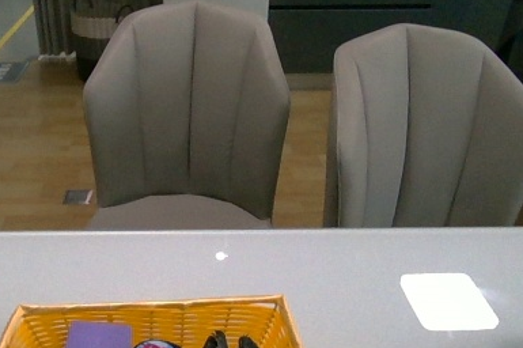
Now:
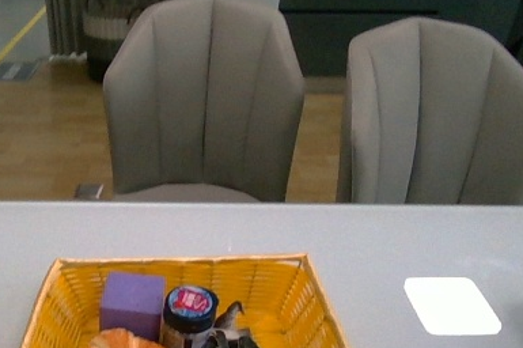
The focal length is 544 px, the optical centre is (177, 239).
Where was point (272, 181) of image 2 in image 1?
[259, 192]
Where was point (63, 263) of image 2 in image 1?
[25, 309]
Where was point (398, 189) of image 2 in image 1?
[388, 201]
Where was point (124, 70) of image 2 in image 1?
[105, 80]
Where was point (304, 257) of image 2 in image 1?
[280, 299]
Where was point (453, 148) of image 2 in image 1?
[443, 158]
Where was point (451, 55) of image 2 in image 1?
[441, 62]
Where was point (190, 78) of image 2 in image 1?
[173, 88]
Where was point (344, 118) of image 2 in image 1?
[330, 131]
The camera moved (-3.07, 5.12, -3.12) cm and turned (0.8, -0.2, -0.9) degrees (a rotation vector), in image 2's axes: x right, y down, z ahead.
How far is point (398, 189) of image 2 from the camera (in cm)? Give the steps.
Match in image 1: (388, 201)
Lens distortion: small
Without the rotation = (388, 201) rotated by (-0.8, 0.2, 0.9) degrees = (391, 212)
Disparity in y = 212 − 189 = 23 px
Pixels from centre = 212 − 239 = -27 px
Depth = (focal length × move down − pixels from centre × move ahead) / disparity = (544 × 5.12 − (-27) × (-3.12)) / 23 = (2785.28 − 84.24) / 23 = 2701.04 / 23 = 117.4 cm
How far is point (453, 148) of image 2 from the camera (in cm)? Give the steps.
Match in image 1: (443, 158)
Lens distortion: small
Without the rotation = (443, 158) rotated by (-0.8, 0.2, 0.9) degrees = (446, 170)
Disparity in y = 170 − 148 = 22 px
Pixels from centre = 170 − 239 = -69 px
Depth = (focal length × move down − pixels from centre × move ahead) / disparity = (544 × 5.12 − (-69) × (-3.12)) / 22 = (2785.28 − 215.28) / 22 = 2570 / 22 = 116.8 cm
